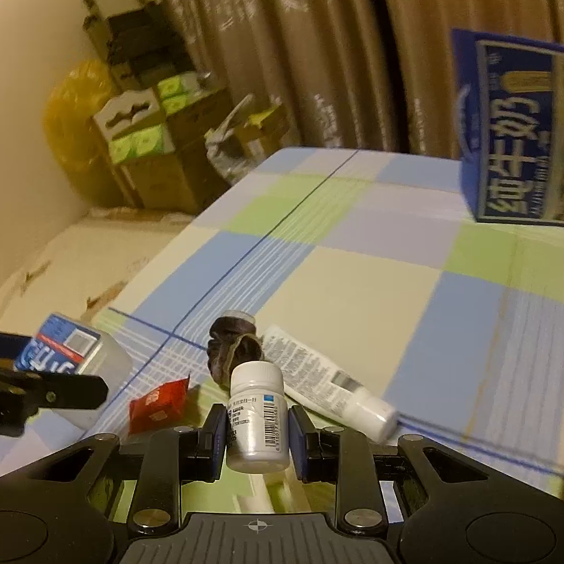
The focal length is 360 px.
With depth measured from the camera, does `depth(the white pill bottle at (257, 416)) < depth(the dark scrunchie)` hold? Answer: yes
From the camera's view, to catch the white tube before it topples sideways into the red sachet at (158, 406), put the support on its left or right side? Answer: left
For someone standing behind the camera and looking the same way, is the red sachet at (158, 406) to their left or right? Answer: left
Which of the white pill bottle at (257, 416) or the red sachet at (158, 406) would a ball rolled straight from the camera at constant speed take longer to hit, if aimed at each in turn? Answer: the red sachet
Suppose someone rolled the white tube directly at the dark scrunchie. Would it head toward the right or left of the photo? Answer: left
